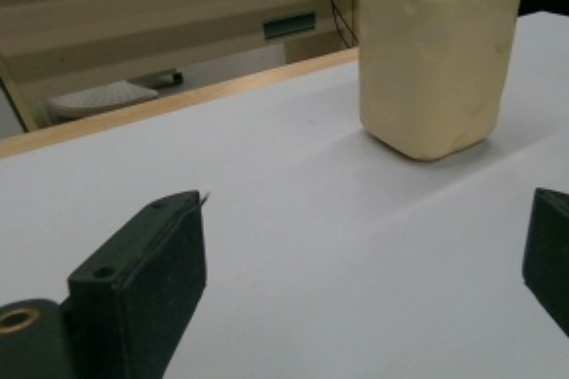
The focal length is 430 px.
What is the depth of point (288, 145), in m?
0.330
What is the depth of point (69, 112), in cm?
170.3
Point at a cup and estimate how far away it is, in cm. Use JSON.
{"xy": [438, 34], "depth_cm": 24.0}
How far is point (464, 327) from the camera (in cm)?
18.8
